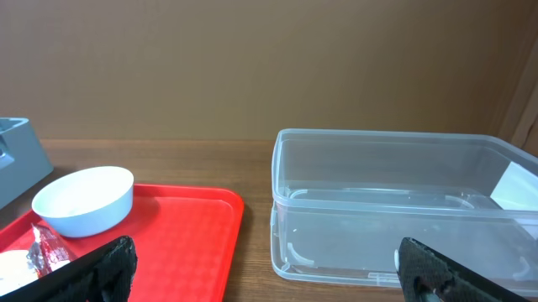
Prompt: Is the red wrapper at a distance of less than 20 cm from the tips of the gripper fingers? Return a boolean.
Response: False

